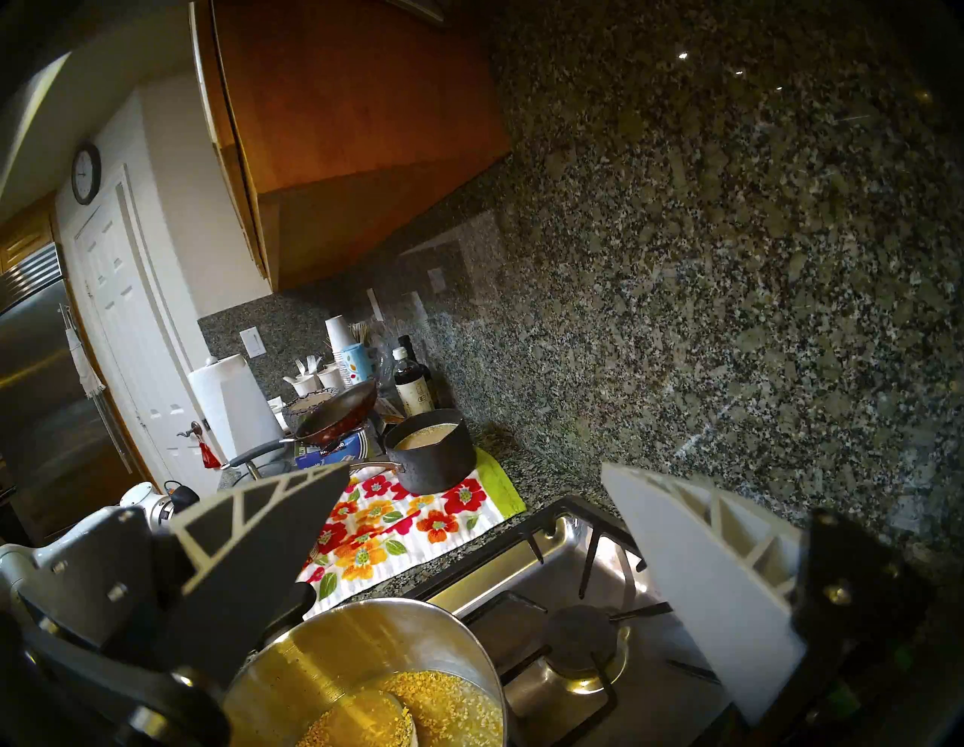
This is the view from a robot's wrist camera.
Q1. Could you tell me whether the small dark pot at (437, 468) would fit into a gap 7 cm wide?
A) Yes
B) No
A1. B) No

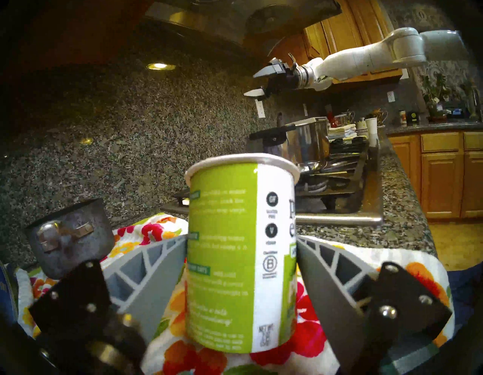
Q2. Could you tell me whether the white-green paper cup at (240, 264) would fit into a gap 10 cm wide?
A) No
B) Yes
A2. B) Yes

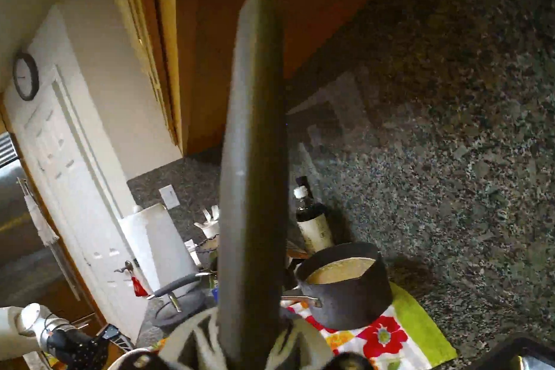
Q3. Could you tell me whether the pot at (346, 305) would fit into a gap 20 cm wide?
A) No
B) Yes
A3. B) Yes

